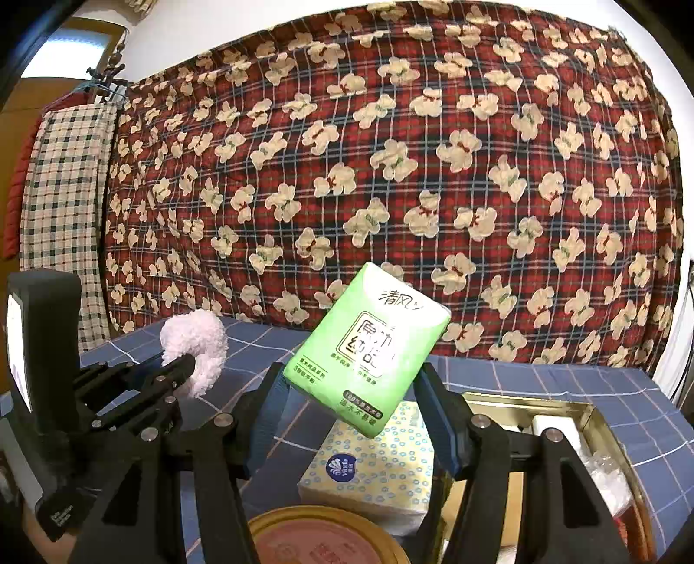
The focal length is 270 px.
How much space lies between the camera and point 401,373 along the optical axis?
105mm

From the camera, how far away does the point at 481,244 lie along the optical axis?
1.301 ft

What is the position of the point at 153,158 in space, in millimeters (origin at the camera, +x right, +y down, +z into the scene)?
(-558, -397, 521)

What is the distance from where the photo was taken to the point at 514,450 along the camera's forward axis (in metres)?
0.062

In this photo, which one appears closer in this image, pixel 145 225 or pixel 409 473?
pixel 409 473

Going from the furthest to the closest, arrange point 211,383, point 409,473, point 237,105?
point 237,105, point 211,383, point 409,473

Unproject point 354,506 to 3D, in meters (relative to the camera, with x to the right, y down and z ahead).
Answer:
(0.003, 0.139, 0.139)

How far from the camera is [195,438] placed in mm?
63

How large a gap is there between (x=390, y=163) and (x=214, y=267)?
0.426 m

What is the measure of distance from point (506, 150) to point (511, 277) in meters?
0.221

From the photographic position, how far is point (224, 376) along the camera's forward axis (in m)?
0.351

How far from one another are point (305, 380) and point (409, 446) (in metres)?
0.136

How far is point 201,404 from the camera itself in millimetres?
277

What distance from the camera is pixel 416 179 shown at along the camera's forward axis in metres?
0.387

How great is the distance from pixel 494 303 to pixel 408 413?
0.298 metres

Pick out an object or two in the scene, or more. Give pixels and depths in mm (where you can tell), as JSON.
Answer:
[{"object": "green tissue pack", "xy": [369, 347], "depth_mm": 108}, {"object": "gold metal tin", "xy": [577, 416]}, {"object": "checked cloth", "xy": [60, 208]}, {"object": "pale patterned tissue pack", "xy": [372, 468], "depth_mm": 165}, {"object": "round gold lid", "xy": [325, 538]}]

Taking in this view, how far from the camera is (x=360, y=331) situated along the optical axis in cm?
11.1

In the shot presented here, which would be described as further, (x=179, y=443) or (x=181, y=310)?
(x=181, y=310)
